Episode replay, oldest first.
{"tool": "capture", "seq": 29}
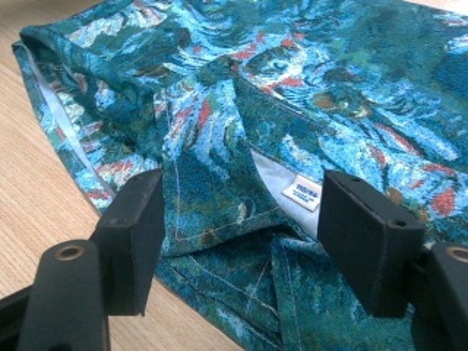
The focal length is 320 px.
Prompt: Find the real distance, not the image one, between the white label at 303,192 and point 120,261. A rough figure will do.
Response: 9 cm

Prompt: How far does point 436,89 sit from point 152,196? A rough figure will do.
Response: 16 cm

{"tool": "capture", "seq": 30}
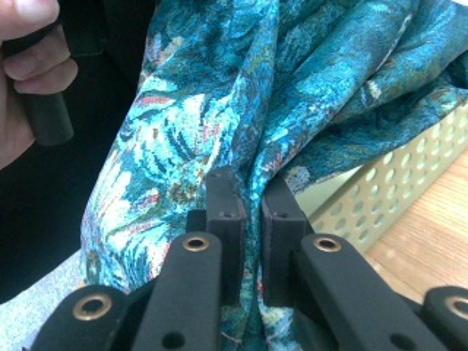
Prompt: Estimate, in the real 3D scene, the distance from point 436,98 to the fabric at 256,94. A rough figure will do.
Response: 8 cm

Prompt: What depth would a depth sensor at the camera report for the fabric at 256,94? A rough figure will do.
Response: 10 cm

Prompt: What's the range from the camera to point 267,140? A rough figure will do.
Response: 10 cm

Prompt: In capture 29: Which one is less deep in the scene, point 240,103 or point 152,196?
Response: Point 152,196

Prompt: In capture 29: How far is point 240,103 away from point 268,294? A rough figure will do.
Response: 9 cm

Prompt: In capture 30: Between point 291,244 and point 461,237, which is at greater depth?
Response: Point 461,237

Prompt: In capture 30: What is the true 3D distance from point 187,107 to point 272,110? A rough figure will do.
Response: 5 cm

